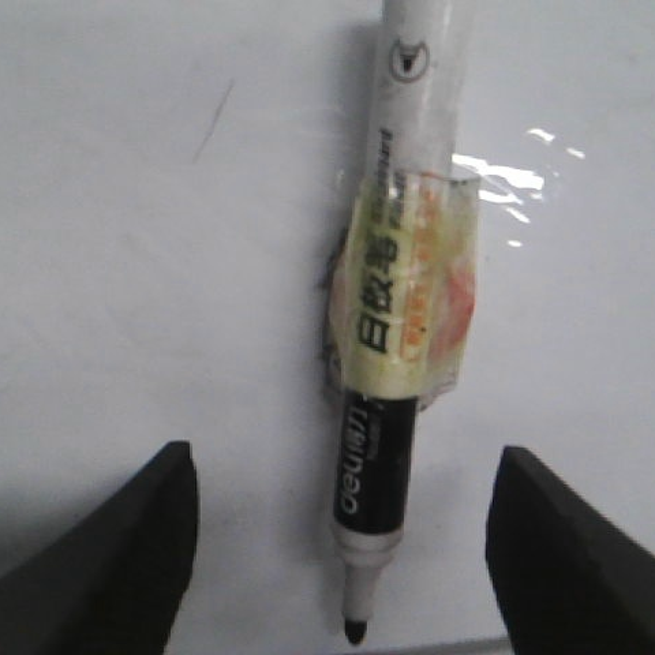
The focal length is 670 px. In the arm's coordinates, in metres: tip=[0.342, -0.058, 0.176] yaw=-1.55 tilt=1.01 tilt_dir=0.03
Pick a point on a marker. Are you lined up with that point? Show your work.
Marker: pixel (422, 37)
Going straight down, the gripper lands at: (341, 534)
Gap right in the image: about 0.011 m
Gap up in the image: about 0.056 m
Image right, in the arm's axes = (cos(yaw), sin(yaw)) = (cos(-1.55), sin(-1.55)) = (0.021, -1.000)
Image up, in the arm's axes = (-sin(yaw), cos(yaw)) = (1.000, 0.021)
Move = gap right * image right + gap up * image up = 0.011 * (0.021, -1.000) + 0.056 * (1.000, 0.021) = (0.056, -0.010) m
New position = tip + move = (0.342, -0.058) + (0.056, -0.010) = (0.398, -0.068) m
Distance to move = sqrt(0.056^2 + (-0.010)^2) = 0.057 m
Lined up (within 0.02 m)? 0.057 >= 0.02, so no
